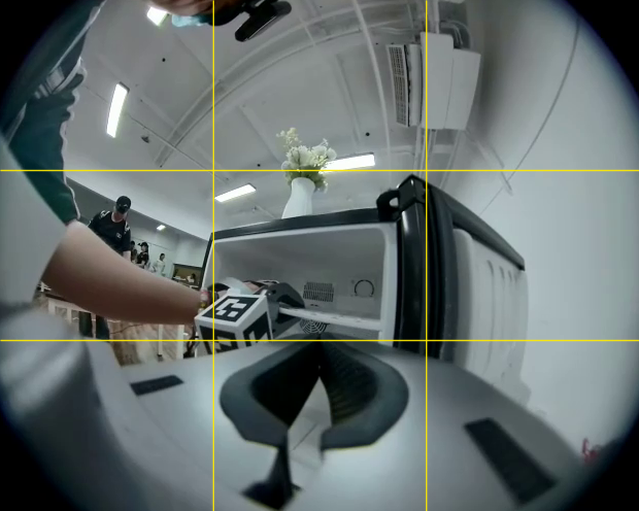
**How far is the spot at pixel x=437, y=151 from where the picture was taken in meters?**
Around 1.72 m.

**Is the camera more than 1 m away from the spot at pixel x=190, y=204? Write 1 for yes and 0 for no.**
1

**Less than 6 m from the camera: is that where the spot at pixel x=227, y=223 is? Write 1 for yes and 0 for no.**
1

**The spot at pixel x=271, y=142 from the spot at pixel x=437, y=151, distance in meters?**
Around 2.68 m.

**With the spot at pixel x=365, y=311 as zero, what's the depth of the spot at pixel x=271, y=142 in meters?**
Around 1.91 m.

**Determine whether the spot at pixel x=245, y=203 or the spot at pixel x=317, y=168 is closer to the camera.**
The spot at pixel x=317, y=168.

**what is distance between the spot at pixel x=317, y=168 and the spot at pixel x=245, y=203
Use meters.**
Around 4.17 m.

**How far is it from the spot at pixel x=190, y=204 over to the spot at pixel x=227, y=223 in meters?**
Around 1.36 m.

